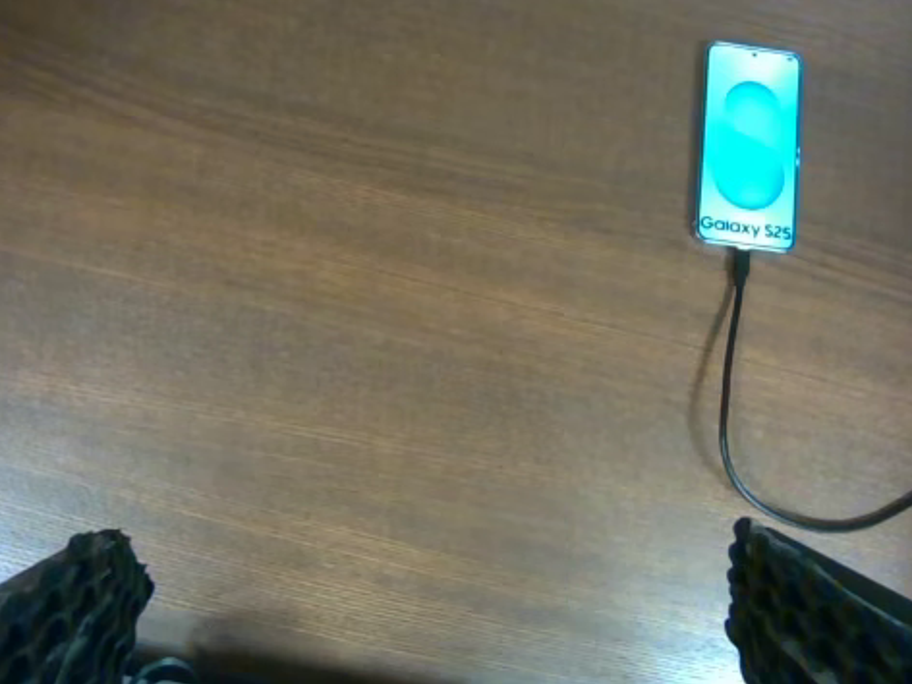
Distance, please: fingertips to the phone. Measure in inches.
About 17.7 inches
